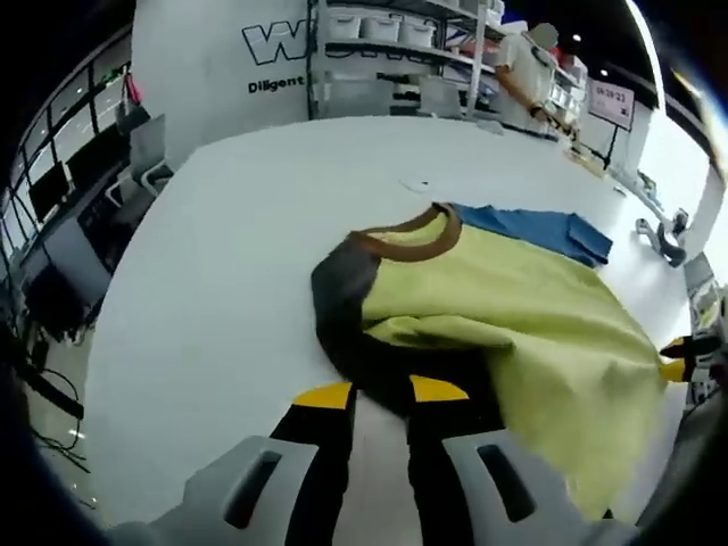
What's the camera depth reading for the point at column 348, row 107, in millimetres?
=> 1440 mm.
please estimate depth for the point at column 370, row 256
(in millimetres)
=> 212 mm.
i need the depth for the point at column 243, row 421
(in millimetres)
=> 115 mm.
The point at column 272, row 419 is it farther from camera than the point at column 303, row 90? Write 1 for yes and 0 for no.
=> 0
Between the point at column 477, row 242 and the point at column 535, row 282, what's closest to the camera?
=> The point at column 535, row 282.
